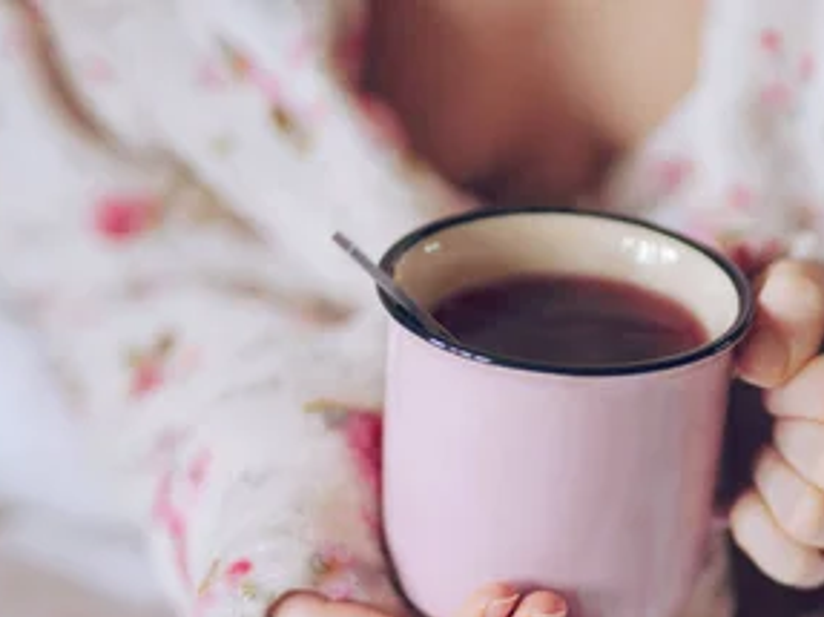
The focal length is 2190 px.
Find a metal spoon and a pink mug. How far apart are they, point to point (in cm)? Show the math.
Metal spoon: pixel (394, 291), depth ~ 50.5 cm
Pink mug: pixel (555, 429), depth ~ 49.6 cm
Gap in the image plane ~ 4.9 cm
Depth gap = 50.5 - 49.6 = 0.9 cm
Distance = sqrt(gap in the image plane**2 + depth gap**2) = sqrt(4.9**2 + 0.9**2) = 5.0 cm
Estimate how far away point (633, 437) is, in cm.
50.1
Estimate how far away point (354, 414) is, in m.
0.598
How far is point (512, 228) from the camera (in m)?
0.544
